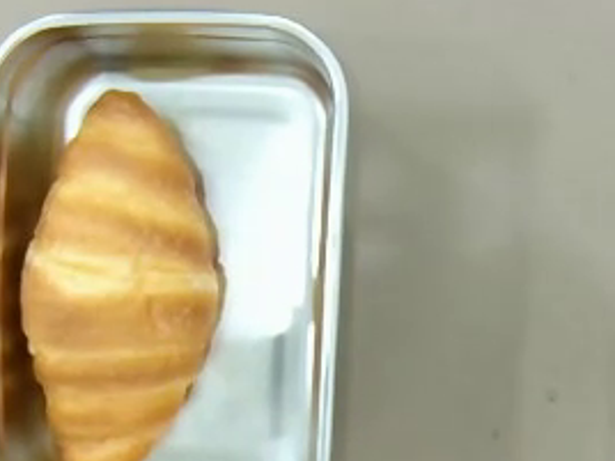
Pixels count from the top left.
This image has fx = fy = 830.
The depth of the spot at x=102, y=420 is 29.1 cm.
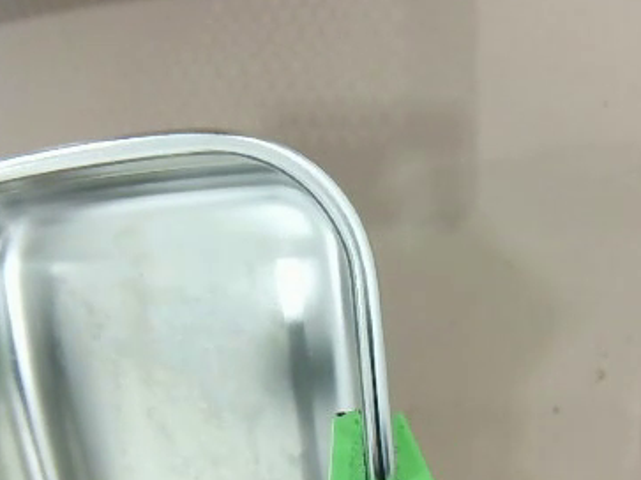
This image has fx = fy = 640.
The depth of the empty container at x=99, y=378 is 26.1 cm.
